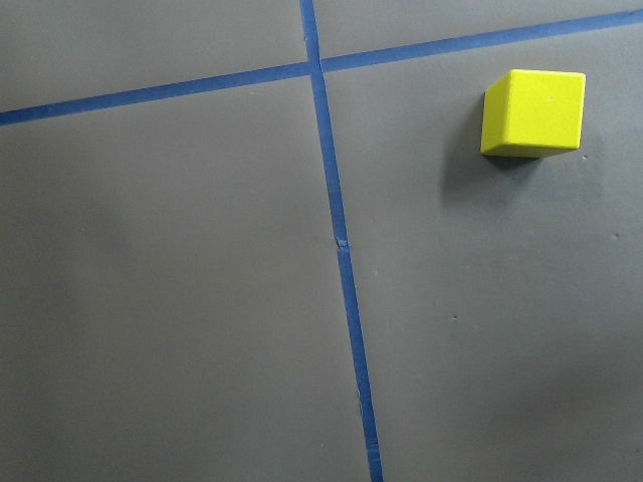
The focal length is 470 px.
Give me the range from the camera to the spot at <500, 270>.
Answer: approx. 353 mm
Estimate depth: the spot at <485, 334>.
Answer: approx. 357 mm
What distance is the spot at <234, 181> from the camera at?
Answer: approx. 352 mm
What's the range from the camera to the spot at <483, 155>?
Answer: approx. 347 mm
